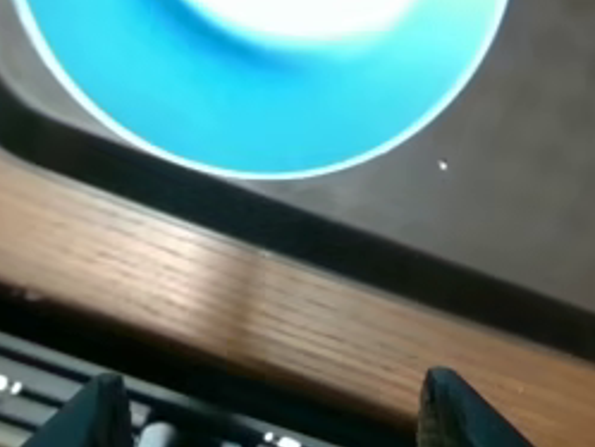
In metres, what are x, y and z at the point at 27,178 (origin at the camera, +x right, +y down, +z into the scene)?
(-0.099, -0.017, 0.278)

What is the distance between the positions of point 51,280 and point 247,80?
5.13 inches

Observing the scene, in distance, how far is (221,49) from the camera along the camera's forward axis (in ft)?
0.76

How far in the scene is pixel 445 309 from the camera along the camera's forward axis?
0.919 ft

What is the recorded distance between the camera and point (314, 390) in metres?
0.33

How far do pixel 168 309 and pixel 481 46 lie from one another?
6.92 inches

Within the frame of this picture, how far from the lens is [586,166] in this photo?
0.824ft

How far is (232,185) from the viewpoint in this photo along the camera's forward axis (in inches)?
10.64

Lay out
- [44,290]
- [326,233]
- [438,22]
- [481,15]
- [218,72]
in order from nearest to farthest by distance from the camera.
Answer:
[481,15]
[438,22]
[218,72]
[326,233]
[44,290]

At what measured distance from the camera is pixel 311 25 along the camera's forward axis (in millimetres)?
230

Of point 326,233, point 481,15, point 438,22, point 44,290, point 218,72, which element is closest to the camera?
point 481,15

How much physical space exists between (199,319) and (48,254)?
0.210 feet

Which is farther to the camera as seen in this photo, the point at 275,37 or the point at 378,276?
the point at 378,276

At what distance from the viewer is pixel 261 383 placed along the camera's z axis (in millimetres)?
326

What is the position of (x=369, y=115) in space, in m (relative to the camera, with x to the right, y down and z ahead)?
(0.019, -0.029, 0.211)

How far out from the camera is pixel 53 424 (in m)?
0.08

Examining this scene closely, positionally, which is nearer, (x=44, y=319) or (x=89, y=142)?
(x=89, y=142)

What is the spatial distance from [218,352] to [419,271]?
9.3 cm

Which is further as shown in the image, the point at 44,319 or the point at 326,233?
the point at 44,319

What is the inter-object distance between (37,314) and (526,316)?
190 millimetres

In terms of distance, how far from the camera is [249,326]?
1.014 feet

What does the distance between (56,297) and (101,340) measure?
0.03m

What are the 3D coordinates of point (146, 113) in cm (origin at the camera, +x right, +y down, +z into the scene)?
(-4.1, -3.0, 20.9)
